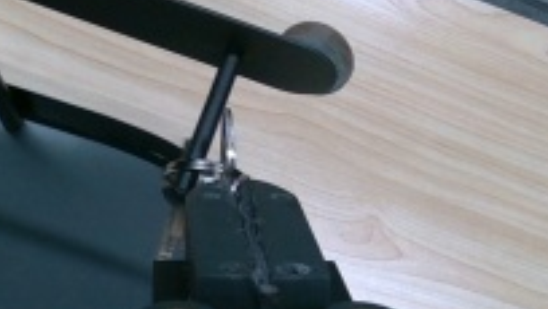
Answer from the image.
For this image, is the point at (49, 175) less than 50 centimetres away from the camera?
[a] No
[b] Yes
[b] Yes
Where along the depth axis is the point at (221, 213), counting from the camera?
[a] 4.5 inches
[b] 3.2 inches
[a] 4.5 inches
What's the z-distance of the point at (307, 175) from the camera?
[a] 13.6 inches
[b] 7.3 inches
[a] 13.6 inches
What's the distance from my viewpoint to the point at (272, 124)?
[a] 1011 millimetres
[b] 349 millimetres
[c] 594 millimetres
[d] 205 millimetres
[b] 349 millimetres
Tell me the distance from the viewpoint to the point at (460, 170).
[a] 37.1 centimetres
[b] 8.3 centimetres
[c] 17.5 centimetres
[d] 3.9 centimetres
[a] 37.1 centimetres
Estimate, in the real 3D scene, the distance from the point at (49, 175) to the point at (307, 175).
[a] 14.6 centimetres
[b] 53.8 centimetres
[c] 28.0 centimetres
[a] 14.6 centimetres
